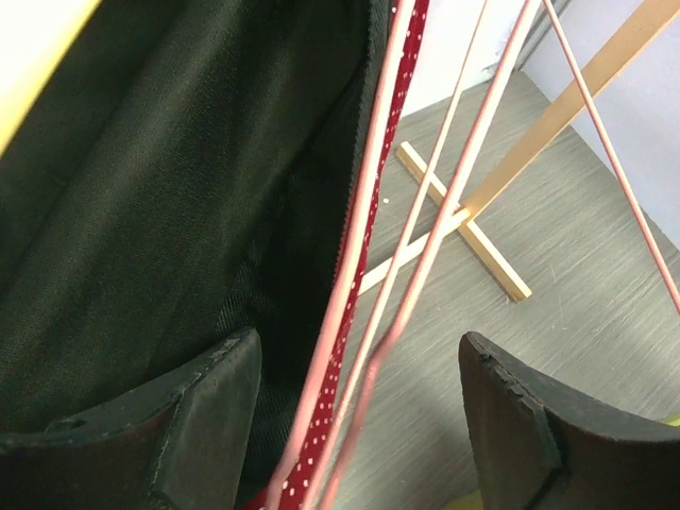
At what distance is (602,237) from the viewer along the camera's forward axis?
2.248ft

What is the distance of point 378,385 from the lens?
0.527m

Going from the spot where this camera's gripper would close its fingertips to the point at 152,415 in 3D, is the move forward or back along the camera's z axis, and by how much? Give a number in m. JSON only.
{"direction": "back", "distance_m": 0.075}

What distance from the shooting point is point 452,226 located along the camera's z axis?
0.614m

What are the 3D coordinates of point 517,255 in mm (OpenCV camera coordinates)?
(254, 1, 639)

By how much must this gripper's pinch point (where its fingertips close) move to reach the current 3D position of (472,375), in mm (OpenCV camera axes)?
(30, 14, -26)

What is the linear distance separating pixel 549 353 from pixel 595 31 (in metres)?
0.505

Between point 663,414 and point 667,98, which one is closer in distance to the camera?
point 663,414

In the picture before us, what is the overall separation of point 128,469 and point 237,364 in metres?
0.054

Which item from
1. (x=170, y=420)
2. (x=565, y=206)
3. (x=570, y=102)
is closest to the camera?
(x=170, y=420)

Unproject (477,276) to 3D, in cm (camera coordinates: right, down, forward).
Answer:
(18.7, 3.0, 61.1)

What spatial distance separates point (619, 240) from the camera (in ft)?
2.261

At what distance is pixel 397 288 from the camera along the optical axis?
583 mm

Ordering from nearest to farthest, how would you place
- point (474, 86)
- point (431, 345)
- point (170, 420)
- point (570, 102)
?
1. point (170, 420)
2. point (570, 102)
3. point (431, 345)
4. point (474, 86)

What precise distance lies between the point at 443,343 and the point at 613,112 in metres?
0.496

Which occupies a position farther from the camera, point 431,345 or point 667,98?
point 667,98

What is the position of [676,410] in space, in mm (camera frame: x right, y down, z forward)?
(456, 211, 589)

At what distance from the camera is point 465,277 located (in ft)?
1.989

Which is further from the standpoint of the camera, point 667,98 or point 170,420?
point 667,98

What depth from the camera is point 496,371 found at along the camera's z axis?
10.1cm

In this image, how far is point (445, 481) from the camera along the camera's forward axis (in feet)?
1.632

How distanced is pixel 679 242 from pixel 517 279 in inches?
13.73

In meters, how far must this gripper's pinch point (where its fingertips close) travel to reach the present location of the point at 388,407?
0.404

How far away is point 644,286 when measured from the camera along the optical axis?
0.664 meters

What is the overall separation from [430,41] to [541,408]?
2.046ft

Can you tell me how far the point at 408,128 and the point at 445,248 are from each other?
0.201 m

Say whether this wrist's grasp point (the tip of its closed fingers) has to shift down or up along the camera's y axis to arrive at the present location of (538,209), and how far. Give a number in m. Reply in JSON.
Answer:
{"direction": "up", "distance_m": 0.087}
